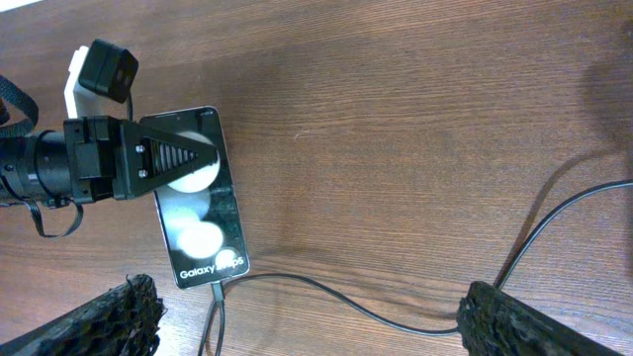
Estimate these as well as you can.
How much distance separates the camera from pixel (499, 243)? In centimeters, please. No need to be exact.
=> Around 28 centimeters.
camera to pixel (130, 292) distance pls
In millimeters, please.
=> Its depth is about 81 millimeters.
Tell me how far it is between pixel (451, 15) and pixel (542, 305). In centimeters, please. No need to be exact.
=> roughly 27 centimeters
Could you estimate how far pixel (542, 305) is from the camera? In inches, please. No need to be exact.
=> Looks like 10 inches.
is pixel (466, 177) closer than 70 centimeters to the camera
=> yes
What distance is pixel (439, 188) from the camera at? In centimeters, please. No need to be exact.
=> Estimated at 30 centimeters.
